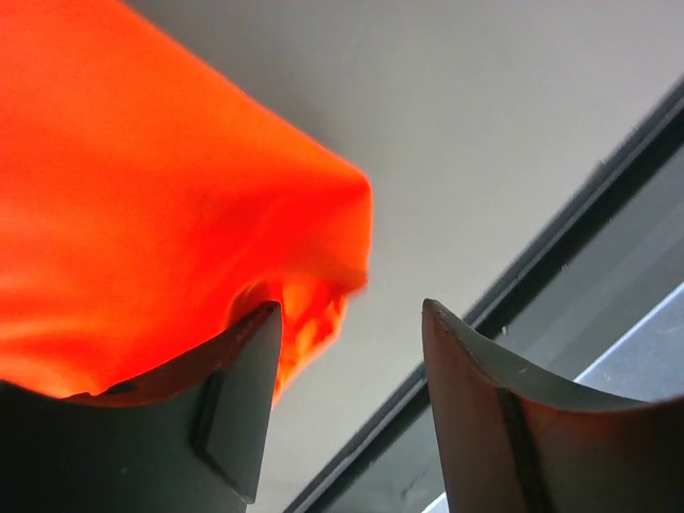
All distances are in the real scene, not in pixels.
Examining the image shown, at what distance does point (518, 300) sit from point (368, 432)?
0.14 metres

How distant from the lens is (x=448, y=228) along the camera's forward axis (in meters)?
0.20

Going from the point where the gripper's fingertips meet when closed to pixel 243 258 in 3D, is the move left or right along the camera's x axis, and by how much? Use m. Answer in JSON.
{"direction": "left", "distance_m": 0.041}

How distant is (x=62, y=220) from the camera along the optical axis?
136mm

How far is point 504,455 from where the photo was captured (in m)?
0.07

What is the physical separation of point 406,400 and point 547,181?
0.17 m

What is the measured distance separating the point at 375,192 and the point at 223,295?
74mm

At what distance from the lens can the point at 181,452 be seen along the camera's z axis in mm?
65

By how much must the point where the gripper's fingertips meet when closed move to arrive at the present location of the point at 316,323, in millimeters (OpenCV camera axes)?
(-15, 11, 41)

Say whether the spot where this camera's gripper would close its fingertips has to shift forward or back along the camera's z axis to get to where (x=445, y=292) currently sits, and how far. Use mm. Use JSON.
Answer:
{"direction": "forward", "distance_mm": 78}

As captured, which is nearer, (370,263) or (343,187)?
(343,187)

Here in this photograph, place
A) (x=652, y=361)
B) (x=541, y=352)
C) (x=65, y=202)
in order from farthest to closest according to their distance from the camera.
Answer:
(x=652, y=361) → (x=541, y=352) → (x=65, y=202)

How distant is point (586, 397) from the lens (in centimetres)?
6.7

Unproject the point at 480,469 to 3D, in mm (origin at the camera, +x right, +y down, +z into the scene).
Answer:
(26, 42, 82)

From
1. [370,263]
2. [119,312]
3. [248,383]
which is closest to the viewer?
[248,383]

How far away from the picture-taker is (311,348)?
0.20 m

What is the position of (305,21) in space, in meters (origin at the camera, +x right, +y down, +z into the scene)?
(-0.013, -0.073, 0.128)

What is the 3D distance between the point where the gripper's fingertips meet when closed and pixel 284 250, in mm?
35

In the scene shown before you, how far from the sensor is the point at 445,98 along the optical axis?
0.16 m

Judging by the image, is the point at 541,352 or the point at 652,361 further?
the point at 652,361

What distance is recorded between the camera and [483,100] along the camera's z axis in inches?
6.48

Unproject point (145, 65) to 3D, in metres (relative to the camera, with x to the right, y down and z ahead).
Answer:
(-0.058, -0.055, 0.120)

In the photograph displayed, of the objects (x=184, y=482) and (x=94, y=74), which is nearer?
(x=184, y=482)

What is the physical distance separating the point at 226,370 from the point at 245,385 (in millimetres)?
17

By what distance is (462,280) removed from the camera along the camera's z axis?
22.6 centimetres

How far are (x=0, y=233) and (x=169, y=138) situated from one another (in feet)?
0.20

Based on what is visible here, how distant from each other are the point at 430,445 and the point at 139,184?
0.29m
